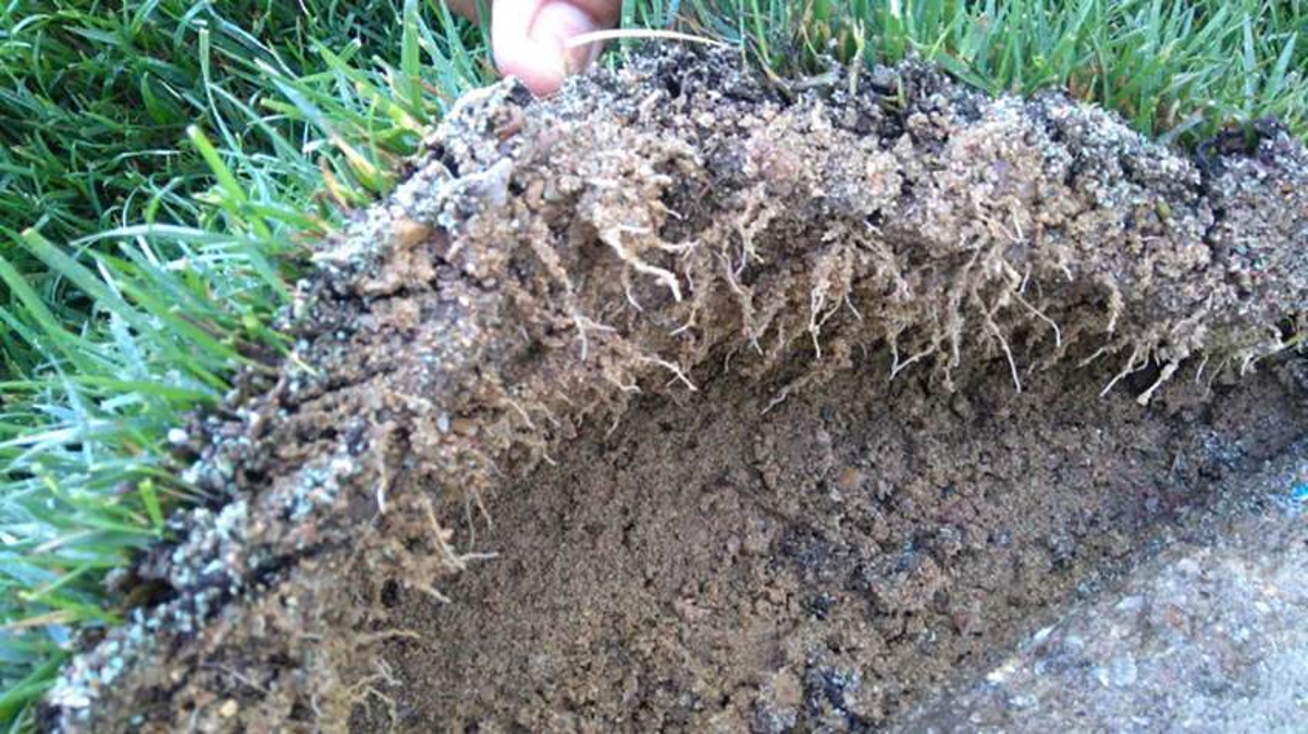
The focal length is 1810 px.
Query: From the camera, how far is the root at pixel (640, 265)?
Options: 8.8 in | 16.1 in | 29.5 in | 4.8 in
Result: 16.1 in
